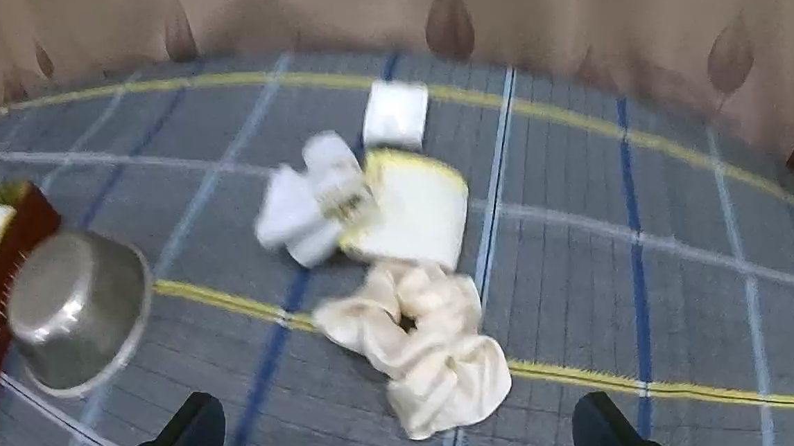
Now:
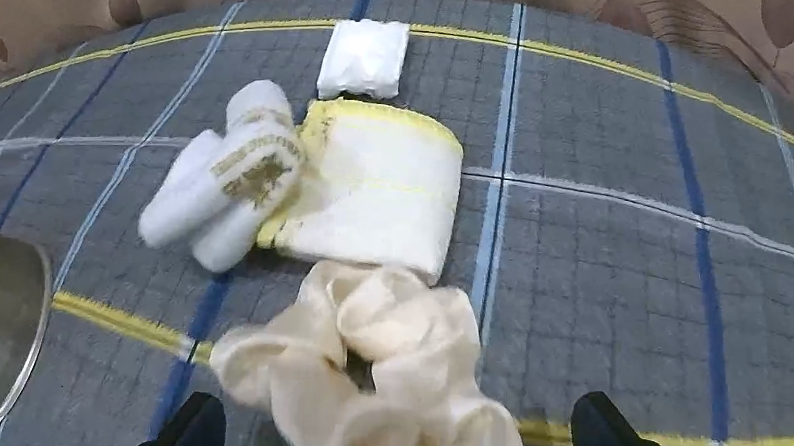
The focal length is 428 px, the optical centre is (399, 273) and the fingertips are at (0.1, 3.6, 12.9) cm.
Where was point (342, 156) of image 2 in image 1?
[390, 191]
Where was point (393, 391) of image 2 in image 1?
[433, 331]
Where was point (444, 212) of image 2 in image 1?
[457, 230]
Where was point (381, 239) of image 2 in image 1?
[418, 247]
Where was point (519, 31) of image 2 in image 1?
[511, 91]
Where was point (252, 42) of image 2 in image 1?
[302, 93]
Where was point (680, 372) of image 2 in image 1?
[615, 336]
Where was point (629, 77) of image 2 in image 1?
[593, 128]
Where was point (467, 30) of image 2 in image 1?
[471, 91]
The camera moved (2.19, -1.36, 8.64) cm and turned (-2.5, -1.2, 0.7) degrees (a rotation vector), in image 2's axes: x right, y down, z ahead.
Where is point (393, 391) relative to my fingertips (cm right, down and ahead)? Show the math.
In image 1: (433, 331)
Lens distortion: small
With the camera's turn undone = (433, 331) rotated by (2.5, 1.2, -0.7) degrees = (442, 312)
Shift in y = 312 - 391 = -79 px
Pixels from centre = 312 - 273 = 39 px
Depth = (focal length * move down - pixels from centre * move ahead) / shift = (428 * (-1.36) - 39 * 8.64) / (-79) = (-582.08 - 336.96) / (-79) = -919.04 / (-79) = 11.6 cm
Right of the camera = (x - centre x) * depth / focal length = (393 - 399) * 11.6 / 428 = -0.2 cm
Down from the camera = (y - centre y) * depth / focal length = (391 - 273) * 11.6 / 428 = 3.2 cm
Offset = (right, down, depth) - fingertips = (-0.2, 3.2, 11.6) - (0.1, 3.6, 12.9) = (-0.3, -0.4, -1.3) cm
Is that point where the fingertips would close? yes
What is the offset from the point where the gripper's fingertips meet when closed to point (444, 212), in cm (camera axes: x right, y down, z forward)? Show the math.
In image 1: (457, 230)
Lens distortion: small
With the camera's turn undone = (457, 230) rotated by (2.5, 1.2, -0.7) degrees = (466, 210)
Shift in x = 466 - 444 = 22 px
Pixels from centre = 466 - 399 = 67 px
Depth = (focal length * move right - pixels from centre * move ahead) / shift = (428 * 2.19 - 67 * 8.64) / 22 = (937.32 - 578.88) / 22 = 358.44 / 22 = 16.3 cm
Right of the camera = (x - centre x) * depth / focal length = (444 - 399) * 16.3 / 428 = 1.7 cm
Down from the camera = (y - centre y) * depth / focal length = (212 - 273) * 16.3 / 428 = -2.3 cm
Offset = (right, down, depth) - fingertips = (1.7, -2.3, 16.3) - (0.1, 3.6, 12.9) = (1.6, -5.9, 3.4) cm
Is that point where the fingertips would close? no
